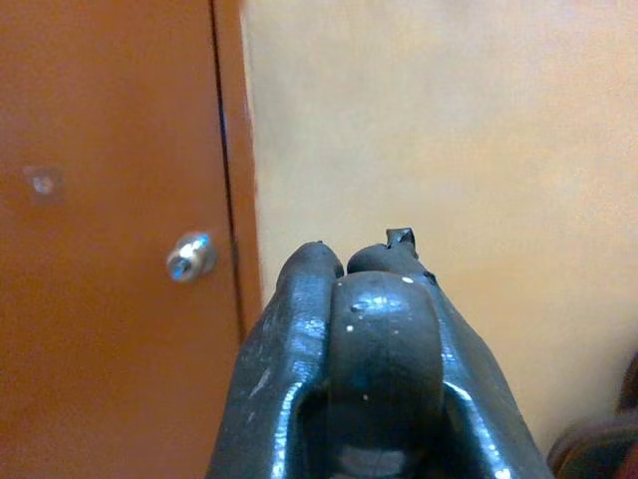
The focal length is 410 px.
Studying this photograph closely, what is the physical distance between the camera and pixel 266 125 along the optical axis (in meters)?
0.572

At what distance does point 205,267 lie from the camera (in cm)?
57.6

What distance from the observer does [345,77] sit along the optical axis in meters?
0.553

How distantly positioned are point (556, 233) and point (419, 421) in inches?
24.42

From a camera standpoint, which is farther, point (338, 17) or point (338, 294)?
point (338, 17)

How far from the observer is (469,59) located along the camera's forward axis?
532mm

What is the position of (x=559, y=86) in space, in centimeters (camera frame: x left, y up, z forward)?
(-31.7, 19.5, 53.4)

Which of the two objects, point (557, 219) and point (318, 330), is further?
point (557, 219)

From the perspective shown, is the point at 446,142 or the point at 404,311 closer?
the point at 404,311

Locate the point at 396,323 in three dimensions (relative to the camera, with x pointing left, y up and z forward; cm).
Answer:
(-1.1, -1.3, 5.8)

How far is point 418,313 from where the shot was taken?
60mm

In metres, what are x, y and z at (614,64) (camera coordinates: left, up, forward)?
(-0.382, 0.220, 0.525)

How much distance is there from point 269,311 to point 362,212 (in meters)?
0.530

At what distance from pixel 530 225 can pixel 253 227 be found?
1.300 feet

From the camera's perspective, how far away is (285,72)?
554 millimetres

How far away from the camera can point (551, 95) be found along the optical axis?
0.537 m

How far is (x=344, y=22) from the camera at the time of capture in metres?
0.534

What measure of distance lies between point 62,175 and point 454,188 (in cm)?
54.7

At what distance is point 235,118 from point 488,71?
1.113 ft

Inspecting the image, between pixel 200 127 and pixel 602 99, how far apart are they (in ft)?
1.746

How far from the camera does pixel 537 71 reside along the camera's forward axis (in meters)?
0.532
